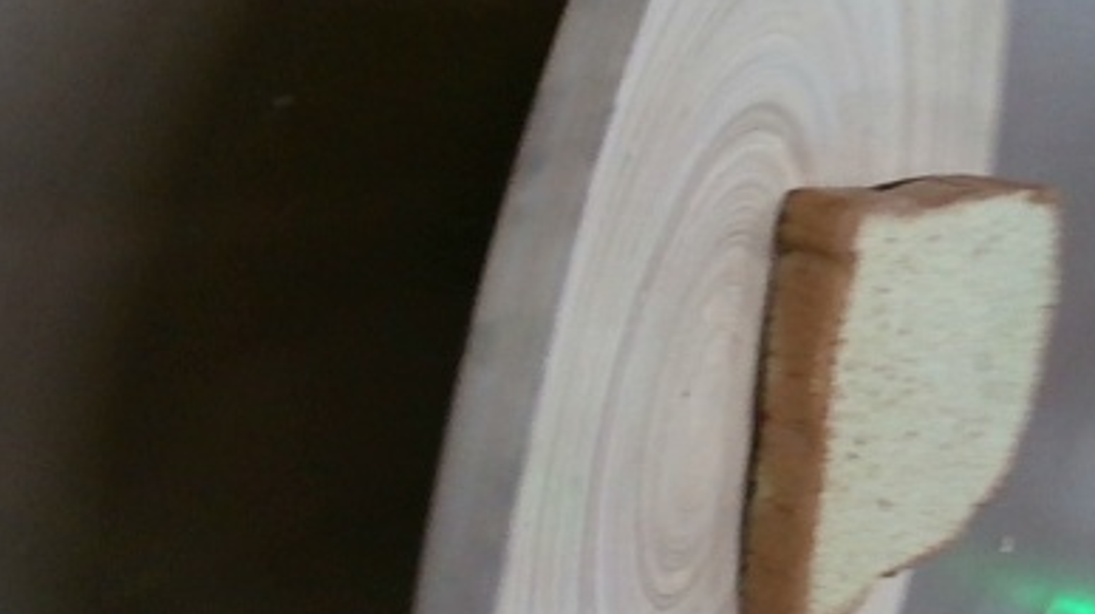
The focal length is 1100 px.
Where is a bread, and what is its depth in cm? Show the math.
Position in the image: (918, 287)
Opposite edges: (882, 574), (926, 180)
Apparent size = √((926 − 882)² + (574 − 180)²) = 396 px
Physical size ≈ 9.5 cm
Depth = focal length × physical size ÷ apparent size = 1100 × 9.5 ÷ 396 = 26.4 cm
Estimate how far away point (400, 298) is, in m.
0.18
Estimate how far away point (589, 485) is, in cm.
17.2
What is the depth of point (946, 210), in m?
0.24
